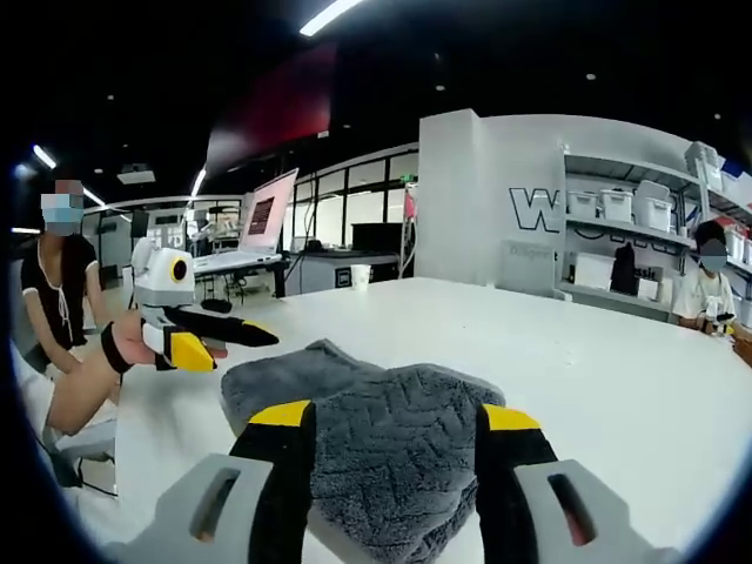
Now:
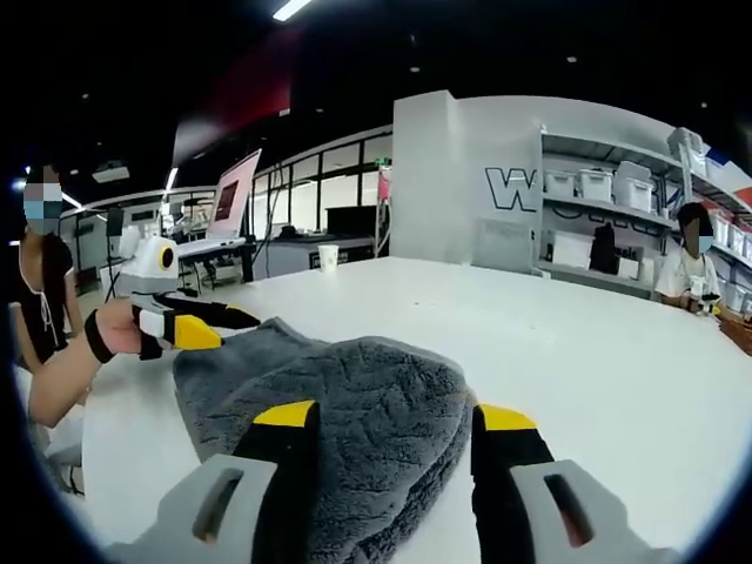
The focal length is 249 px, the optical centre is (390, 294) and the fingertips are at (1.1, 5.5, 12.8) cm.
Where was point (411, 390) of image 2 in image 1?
[463, 411]
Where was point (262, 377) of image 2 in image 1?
[328, 399]
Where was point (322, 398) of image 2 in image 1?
[386, 418]
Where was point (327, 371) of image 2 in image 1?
[389, 394]
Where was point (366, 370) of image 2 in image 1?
[424, 394]
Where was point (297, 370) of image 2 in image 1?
[361, 393]
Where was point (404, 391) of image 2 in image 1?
[457, 412]
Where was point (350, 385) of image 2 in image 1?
[410, 407]
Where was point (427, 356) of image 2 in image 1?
[474, 382]
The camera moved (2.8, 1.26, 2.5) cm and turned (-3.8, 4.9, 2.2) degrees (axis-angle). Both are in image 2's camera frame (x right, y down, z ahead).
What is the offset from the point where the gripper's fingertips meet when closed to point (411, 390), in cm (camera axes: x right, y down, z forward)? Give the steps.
Same point in image 1: (463, 411)
Lens distortion: too large to triangulate
Depth by eye ~ 14.0 cm
Right of the camera ~ 1.3 cm
Down from the camera ~ 5.7 cm
From the fingertips = (right, down, depth) - fingertips = (1.3, 5.7, 14.0) - (1.1, 5.5, 12.8) = (0.2, 0.2, 1.2) cm
Between the fingers? maybe
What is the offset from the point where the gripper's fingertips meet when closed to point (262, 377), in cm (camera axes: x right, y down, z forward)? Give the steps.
Same point in image 1: (328, 399)
Lens distortion: too large to triangulate
Depth by eye ~ 14.6 cm
Right of the camera ~ -8.6 cm
Down from the camera ~ 5.7 cm
From the fingertips = (right, down, depth) - fingertips = (-8.6, 5.7, 14.6) - (1.1, 5.5, 12.8) = (-9.7, 0.2, 1.8) cm
Between the fingers? no
